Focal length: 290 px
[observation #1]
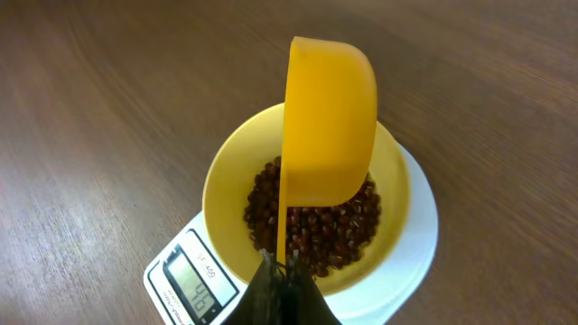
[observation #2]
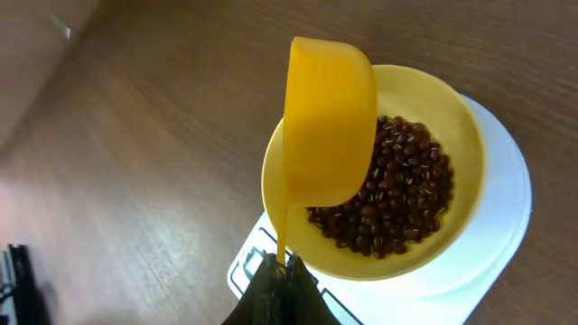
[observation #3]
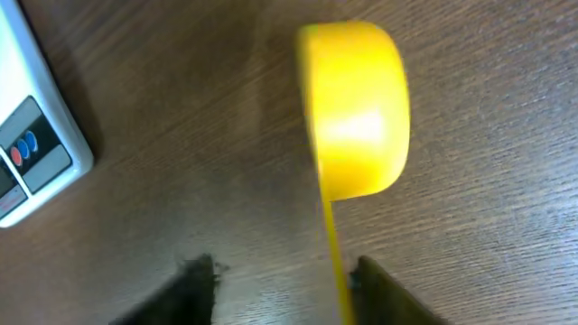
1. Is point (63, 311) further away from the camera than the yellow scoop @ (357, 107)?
Yes
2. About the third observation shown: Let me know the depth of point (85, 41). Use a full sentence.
Along the camera's viewing axis, point (85, 41) is 205 mm out.
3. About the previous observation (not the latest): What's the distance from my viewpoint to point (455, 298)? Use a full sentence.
The distance from the camera to point (455, 298) is 166 mm.
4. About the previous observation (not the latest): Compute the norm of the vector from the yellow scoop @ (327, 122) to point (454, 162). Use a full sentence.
distance from the yellow scoop @ (327, 122) to point (454, 162) is roughly 101 mm
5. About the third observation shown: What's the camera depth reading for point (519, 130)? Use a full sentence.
The camera is separated from point (519, 130) by 115 mm.
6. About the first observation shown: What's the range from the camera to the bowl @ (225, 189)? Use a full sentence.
The depth of the bowl @ (225, 189) is 193 mm.
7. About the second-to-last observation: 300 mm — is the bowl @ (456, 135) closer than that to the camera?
Yes
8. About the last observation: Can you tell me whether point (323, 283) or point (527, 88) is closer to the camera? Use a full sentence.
Of point (323, 283) and point (527, 88), nearest the camera position is point (527, 88).
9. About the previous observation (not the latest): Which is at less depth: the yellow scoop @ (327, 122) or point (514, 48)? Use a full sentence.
In the depth comparison of the yellow scoop @ (327, 122) and point (514, 48), the closer one is the yellow scoop @ (327, 122).
